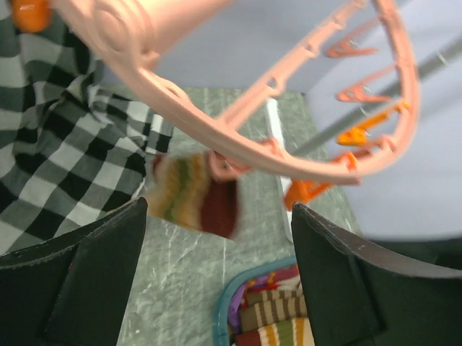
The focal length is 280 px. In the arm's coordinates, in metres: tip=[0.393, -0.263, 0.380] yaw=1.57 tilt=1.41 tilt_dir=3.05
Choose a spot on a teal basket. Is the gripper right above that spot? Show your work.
Teal basket: pixel (220, 315)
Where the gripper would land: (114, 285)
Offset right in the image ≈ 0.142 m
Offset up in the image ≈ -0.039 m
Image right, in the arm's axes = (cos(yaw), sin(yaw)) = (cos(1.57), sin(1.57)) = (0.001, 1.000)
Image up, in the arm's axes = (-sin(yaw), cos(yaw)) = (-1.000, 0.001)
Move = offset right × image right + offset up × image up = 0.142 × (0.001, 1.000) + (-0.039) × (-1.000, 0.001) = (0.039, 0.142) m
New position = tip + move = (0.393, -0.263) + (0.039, 0.142) = (0.432, -0.121) m
Length of the move = √(0.039² + 0.142²) = 0.147 m
Lined up (within 0.02 m)? 0.147 ≥ 0.02, so no
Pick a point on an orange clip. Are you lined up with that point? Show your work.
Orange clip: pixel (302, 191)
Where the gripper would land: (114, 285)
Offset right in the image ≈ 0.068 m
Offset up in the image ≈ 0.029 m
Image right, in the arm's axes = (cos(yaw), sin(yaw)) = (cos(1.57), sin(1.57)) = (0.001, 1.000)
Image up, in the arm's axes = (-sin(yaw), cos(yaw)) = (-1.000, 0.001)
Move = offset right × image right + offset up × image up = 0.068 × (0.001, 1.000) + 0.029 × (-1.000, 0.001) = (-0.029, 0.068) m
New position = tip + move = (0.393, -0.263) + (-0.029, 0.068) = (0.364, -0.195) m
Length of the move = √((-0.029)² + 0.068²) = 0.074 m
Lined up (within 0.02 m)? 0.074 ≥ 0.02, so no
